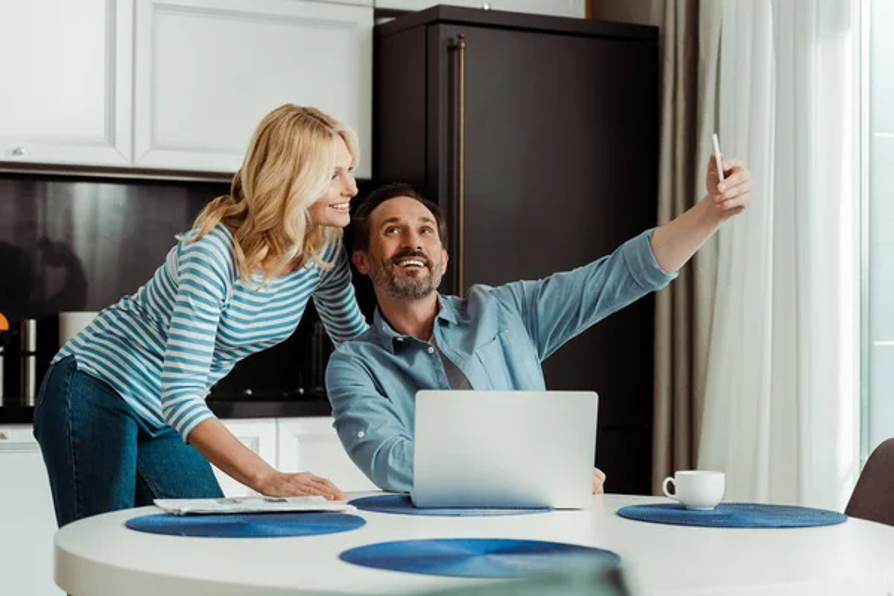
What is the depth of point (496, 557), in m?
1.276
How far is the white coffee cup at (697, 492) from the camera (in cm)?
169.0
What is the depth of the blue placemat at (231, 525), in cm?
150.7
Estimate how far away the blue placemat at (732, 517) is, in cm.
162.8
